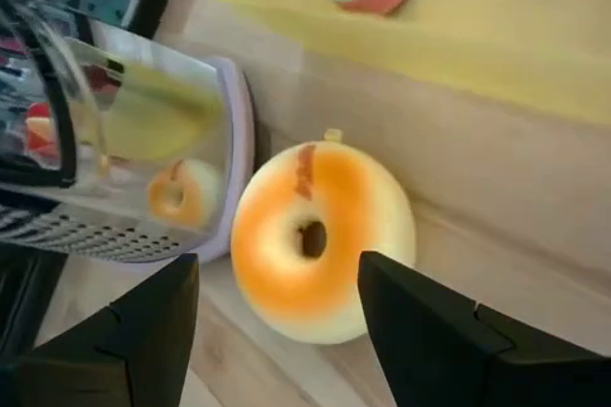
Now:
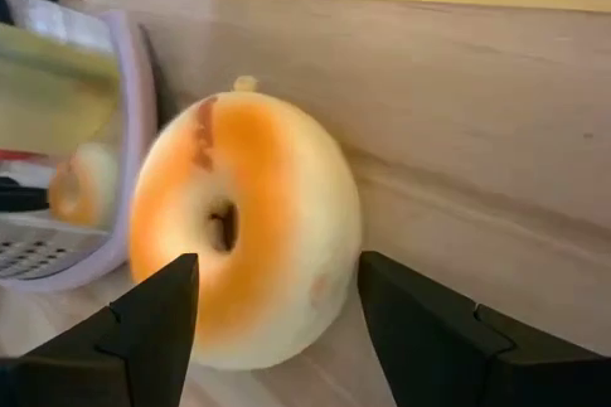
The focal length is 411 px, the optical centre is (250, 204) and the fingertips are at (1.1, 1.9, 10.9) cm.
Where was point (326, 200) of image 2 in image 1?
[396, 231]
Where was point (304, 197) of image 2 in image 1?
[380, 226]
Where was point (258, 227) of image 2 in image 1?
[343, 244]
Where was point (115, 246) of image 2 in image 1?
[216, 244]
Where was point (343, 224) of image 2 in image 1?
[405, 249]
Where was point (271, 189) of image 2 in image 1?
[355, 218]
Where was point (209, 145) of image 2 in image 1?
[309, 180]
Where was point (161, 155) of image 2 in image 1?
[268, 183]
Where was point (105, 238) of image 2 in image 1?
[204, 236]
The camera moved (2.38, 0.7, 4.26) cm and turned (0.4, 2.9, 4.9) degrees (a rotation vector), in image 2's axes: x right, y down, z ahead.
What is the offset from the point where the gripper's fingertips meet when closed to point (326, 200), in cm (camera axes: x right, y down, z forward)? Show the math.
Match in image 1: (396, 231)
Lens distortion: small
With the camera's turn undone = (396, 231) rotated by (-0.4, -2.9, -4.9) degrees = (375, 222)
Shift in x = 375 - 326 = 49 px
Pixels from centre = 375 - 250 = 125 px
Depth = (focal length * move right - pixels from centre * move ahead) / shift = (411 * 2.38 - 125 * 4.26) / 49 = (978.18 - 532.5) / 49 = 445.68 / 49 = 9.1 cm
Right of the camera = (x - centre x) * depth / focal length = (326 - 250) * 9.1 / 411 = 1.7 cm
Down from the camera = (y - centre y) * depth / focal length = (200 - 204) * 9.1 / 411 = -0.1 cm
Offset = (right, down, depth) - fingertips = (1.7, -0.1, 9.1) - (1.1, 1.9, 10.9) = (0.6, -2.0, -1.8) cm
Is that point where the fingertips would close? no
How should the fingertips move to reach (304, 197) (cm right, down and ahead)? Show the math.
Match in image 1: (380, 226)
Lens distortion: small
With the camera's turn undone = (380, 226) rotated by (-0.4, -2.9, -4.9) degrees = (359, 218)
Shift in x = 359 - 304 = 55 px
Pixels from centre = 359 - 250 = 109 px
Depth = (focal length * move right - pixels from centre * move ahead) / shift = (411 * 2.38 - 109 * 4.26) / 55 = (978.18 - 464.34) / 55 = 513.84 / 55 = 9.3 cm
Right of the camera = (x - centre x) * depth / focal length = (304 - 250) * 9.3 / 411 = 1.2 cm
Down from the camera = (y - centre y) * depth / focal length = (197 - 204) * 9.3 / 411 = -0.2 cm
Offset = (right, down, depth) - fingertips = (1.2, -0.2, 9.3) - (1.1, 1.9, 10.9) = (0.1, -2.1, -1.6) cm
Is that point where the fingertips would close? no
